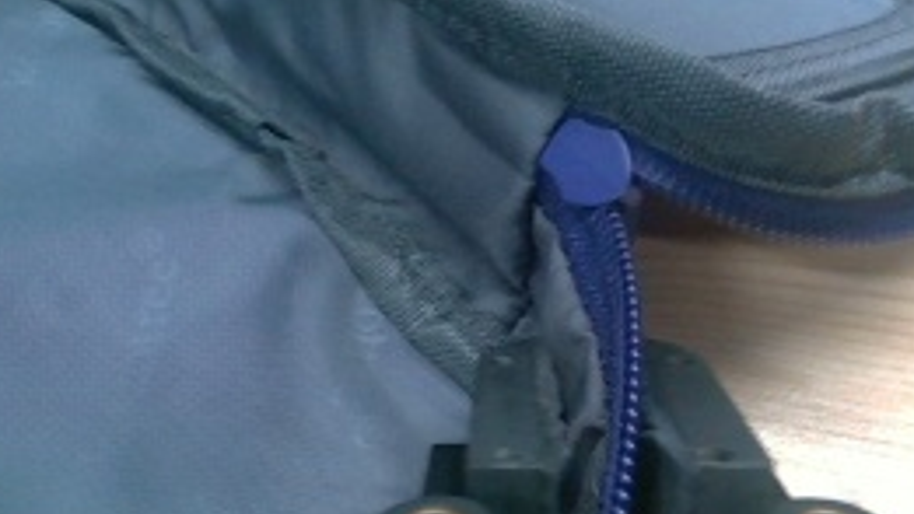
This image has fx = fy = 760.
* **the blue slider seen at (586, 166) breadth:** 1 centimetre
